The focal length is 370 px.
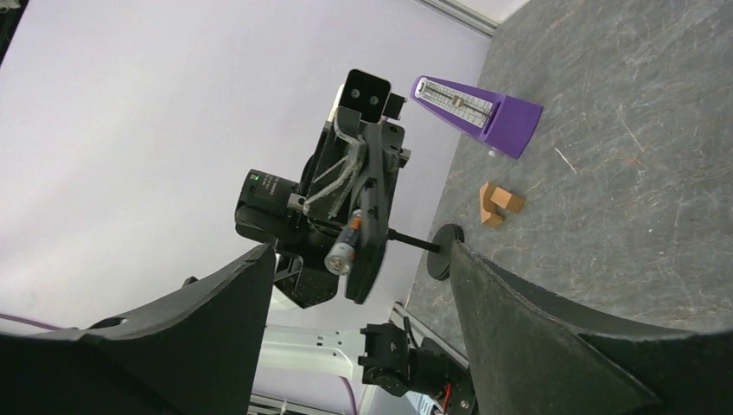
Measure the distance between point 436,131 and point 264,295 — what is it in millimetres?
830

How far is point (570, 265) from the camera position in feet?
1.436

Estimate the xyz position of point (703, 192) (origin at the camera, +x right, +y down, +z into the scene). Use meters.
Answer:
(0.298, -0.014, 0.326)

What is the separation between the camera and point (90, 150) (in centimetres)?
75.4

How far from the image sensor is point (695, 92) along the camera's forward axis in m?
0.366

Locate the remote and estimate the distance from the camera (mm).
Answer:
(373, 194), 183 mm

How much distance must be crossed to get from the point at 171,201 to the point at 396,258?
513 mm

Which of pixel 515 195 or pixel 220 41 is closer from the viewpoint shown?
pixel 515 195

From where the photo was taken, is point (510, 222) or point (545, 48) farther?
point (545, 48)

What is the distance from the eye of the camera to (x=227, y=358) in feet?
0.328

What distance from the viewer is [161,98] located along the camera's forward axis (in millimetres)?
781

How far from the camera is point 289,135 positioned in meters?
0.835

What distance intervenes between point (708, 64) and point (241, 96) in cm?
76.2

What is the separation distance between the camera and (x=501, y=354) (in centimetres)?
9.4

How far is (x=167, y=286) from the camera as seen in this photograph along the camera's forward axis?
2.574 ft

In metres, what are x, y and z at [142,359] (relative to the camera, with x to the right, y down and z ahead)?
(-0.037, 0.025, 0.062)

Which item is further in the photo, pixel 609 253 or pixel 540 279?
pixel 540 279

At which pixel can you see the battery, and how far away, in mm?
[343,253], 154 mm

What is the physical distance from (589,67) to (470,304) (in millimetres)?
547
